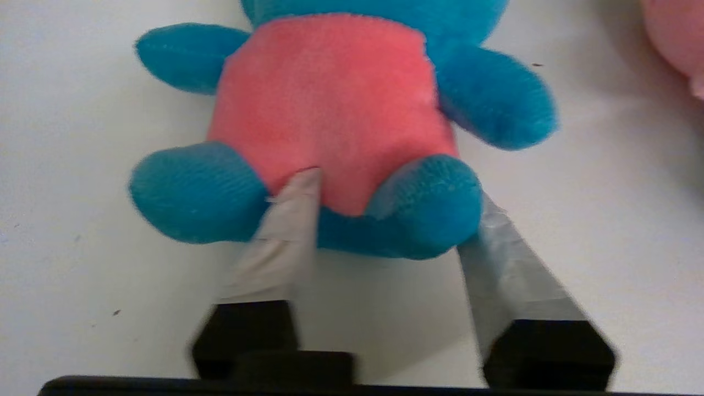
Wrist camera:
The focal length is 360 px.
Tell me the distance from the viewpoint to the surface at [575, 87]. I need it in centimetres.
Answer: 20.7 centimetres or so.
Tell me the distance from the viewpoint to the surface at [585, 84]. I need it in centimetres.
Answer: 20.7 centimetres or so.
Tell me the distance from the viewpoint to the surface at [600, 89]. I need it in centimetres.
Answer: 20.4 centimetres or so.
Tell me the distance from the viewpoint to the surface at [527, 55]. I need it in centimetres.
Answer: 21.8 centimetres or so.
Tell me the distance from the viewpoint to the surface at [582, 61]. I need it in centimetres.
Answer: 21.3 centimetres or so.
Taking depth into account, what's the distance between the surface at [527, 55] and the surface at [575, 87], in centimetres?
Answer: It's about 3.3 centimetres.
